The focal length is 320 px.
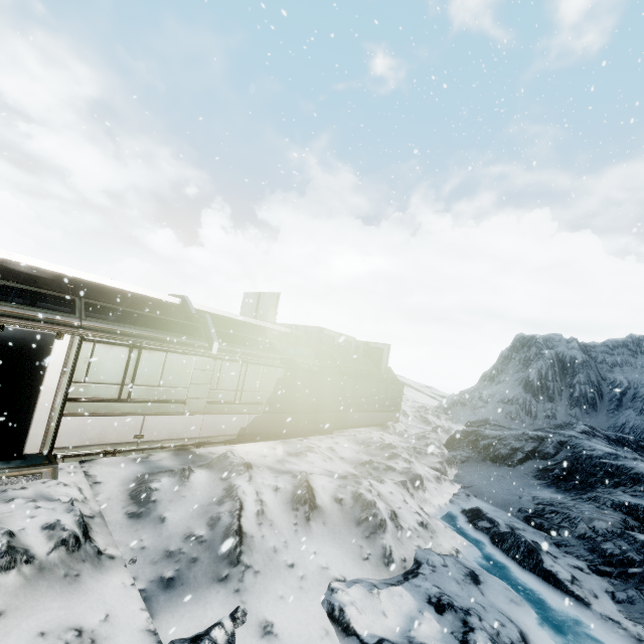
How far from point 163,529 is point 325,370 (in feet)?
31.9

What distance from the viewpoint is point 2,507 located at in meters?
5.12

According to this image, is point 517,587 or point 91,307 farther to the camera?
point 91,307

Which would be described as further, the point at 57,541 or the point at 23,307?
the point at 23,307

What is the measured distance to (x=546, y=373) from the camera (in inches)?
1182

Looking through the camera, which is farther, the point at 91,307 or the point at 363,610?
the point at 91,307

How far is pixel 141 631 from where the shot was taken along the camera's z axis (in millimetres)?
4469

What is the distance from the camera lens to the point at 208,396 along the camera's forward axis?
1018 centimetres

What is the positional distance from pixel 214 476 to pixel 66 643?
4020 millimetres

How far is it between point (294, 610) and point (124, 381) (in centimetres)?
637

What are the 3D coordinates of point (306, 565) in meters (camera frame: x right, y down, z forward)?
(-0.31, 4.79, 6.35)

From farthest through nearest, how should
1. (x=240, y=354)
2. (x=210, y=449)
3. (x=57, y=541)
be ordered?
(x=240, y=354) → (x=210, y=449) → (x=57, y=541)

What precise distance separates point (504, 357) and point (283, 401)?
32.1 meters

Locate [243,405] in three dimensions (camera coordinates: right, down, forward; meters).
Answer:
(-2.76, 2.90, 11.23)

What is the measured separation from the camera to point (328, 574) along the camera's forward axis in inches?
249

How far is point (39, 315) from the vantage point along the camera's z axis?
7.35 m

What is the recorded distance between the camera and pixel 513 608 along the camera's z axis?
672 cm

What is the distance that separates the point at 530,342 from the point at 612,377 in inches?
292

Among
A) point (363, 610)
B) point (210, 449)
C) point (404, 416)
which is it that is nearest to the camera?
point (363, 610)

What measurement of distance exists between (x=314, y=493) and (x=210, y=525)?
9.48 feet

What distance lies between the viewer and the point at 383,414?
19297mm

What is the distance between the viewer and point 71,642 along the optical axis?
3846mm

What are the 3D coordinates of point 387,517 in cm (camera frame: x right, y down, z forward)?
(170, 505, 830)
